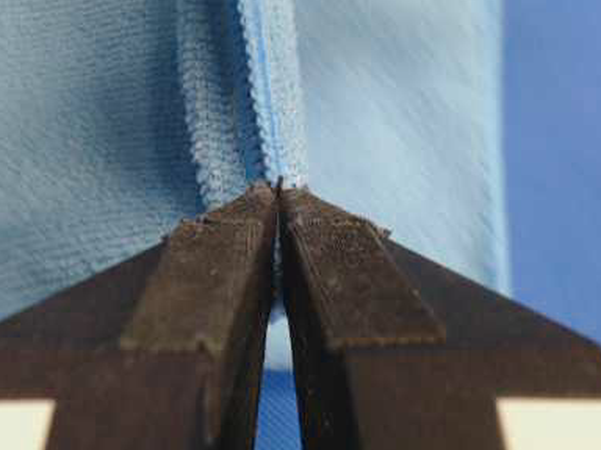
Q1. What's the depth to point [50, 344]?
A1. roughly 9.4cm

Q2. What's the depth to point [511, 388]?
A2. roughly 9.0cm

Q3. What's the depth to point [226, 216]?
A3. roughly 14.0cm

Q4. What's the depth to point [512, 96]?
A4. roughly 25.7cm

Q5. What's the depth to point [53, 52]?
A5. roughly 22.8cm

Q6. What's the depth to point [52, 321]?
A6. roughly 10.0cm

